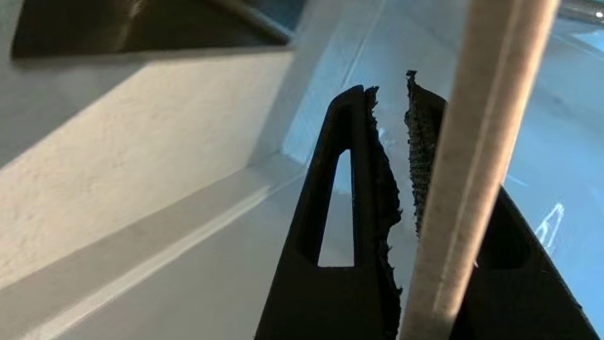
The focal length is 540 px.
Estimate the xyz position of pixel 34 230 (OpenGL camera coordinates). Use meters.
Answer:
(-0.171, -0.037, -0.361)

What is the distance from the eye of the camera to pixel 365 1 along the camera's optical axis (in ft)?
2.23

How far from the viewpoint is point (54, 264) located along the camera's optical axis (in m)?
0.40

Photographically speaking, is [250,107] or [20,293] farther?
[250,107]

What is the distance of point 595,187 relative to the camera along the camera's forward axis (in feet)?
2.11

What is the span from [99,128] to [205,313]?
0.634 ft

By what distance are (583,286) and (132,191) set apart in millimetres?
562

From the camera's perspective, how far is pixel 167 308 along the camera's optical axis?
0.46 metres

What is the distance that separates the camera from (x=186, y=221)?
0.52 metres

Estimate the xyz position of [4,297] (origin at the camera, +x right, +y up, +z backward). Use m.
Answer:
(-0.188, -0.079, -0.361)

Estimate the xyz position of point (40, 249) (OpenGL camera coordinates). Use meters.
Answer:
(-0.175, -0.052, -0.379)

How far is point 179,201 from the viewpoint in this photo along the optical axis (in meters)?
0.55

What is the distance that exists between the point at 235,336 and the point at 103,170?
186mm

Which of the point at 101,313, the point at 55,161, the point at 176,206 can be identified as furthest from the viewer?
the point at 176,206

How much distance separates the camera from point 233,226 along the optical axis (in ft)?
1.90

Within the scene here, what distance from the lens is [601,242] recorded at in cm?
65.8

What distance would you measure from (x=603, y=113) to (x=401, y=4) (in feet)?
0.93

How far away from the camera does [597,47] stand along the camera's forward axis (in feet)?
1.98

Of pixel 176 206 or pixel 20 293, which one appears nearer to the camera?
pixel 20 293

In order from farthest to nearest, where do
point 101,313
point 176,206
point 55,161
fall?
1. point 176,206
2. point 101,313
3. point 55,161

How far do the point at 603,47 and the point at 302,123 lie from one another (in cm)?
39.1

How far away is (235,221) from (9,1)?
368 millimetres
